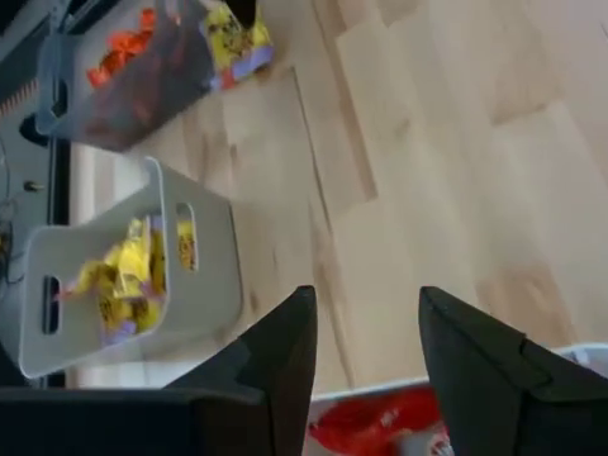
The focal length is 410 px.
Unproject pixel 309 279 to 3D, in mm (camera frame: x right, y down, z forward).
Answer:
(5, 39, 314)

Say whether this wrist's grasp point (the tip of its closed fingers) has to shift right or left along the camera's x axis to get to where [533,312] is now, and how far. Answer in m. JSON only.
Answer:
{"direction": "right", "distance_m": 0.114}

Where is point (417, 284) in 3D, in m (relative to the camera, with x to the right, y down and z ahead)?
(0.075, 0.037, 0.266)

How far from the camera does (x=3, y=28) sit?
11.436 ft

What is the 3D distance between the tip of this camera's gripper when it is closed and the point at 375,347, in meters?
0.178

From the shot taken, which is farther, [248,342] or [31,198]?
[31,198]

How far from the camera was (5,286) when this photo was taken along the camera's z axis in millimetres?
2516

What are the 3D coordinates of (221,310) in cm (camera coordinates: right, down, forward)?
(-6.4, 6.4, 32.4)

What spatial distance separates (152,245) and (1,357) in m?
2.528

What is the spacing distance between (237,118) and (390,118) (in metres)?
0.162

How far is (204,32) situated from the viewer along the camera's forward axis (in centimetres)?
42.4

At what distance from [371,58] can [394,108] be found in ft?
0.171

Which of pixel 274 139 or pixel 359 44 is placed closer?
pixel 359 44

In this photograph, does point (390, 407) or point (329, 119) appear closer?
point (390, 407)

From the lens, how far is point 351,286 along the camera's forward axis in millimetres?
293

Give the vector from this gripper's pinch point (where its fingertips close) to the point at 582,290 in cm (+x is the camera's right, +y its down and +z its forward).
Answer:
(13.4, 1.4, 10.4)

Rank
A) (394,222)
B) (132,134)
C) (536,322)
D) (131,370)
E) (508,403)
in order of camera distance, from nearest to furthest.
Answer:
(508,403) → (536,322) → (394,222) → (131,370) → (132,134)

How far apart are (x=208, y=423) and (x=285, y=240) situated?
298 mm

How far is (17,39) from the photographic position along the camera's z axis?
10.768 ft

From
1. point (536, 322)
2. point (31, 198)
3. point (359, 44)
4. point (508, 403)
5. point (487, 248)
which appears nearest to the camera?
point (508, 403)

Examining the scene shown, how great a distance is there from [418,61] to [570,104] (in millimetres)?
111

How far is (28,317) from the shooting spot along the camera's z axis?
0.385m

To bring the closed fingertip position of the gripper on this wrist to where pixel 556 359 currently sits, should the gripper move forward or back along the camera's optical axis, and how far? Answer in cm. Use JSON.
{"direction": "back", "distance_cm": 4.4}

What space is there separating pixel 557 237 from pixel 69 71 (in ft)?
1.805

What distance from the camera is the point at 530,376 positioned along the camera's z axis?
5.9 cm

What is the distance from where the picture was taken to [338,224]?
0.310m

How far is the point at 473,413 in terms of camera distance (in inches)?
2.87
